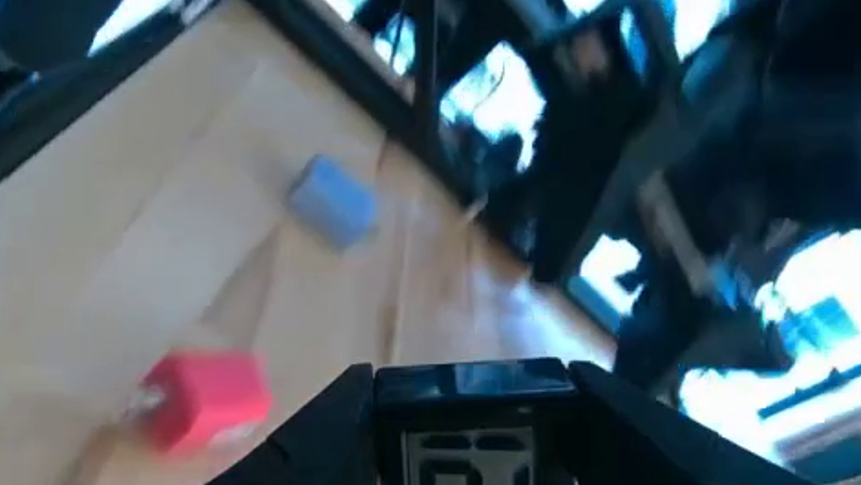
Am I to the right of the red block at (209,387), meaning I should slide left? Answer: Yes
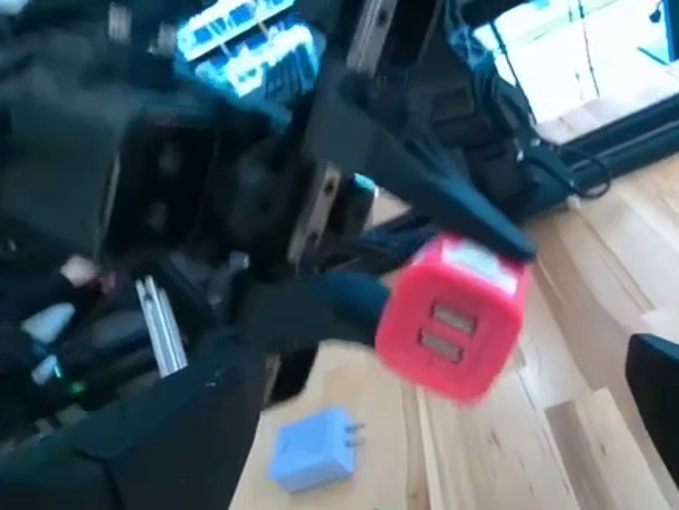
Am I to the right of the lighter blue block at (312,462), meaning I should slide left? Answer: Yes
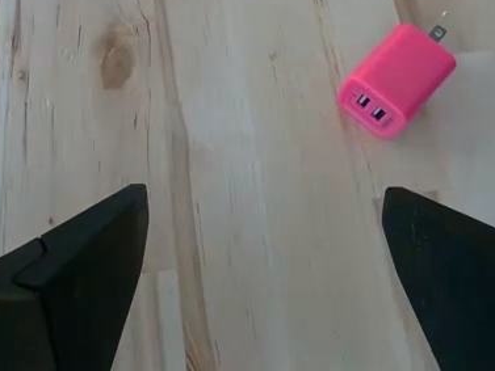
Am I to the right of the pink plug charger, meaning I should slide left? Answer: No
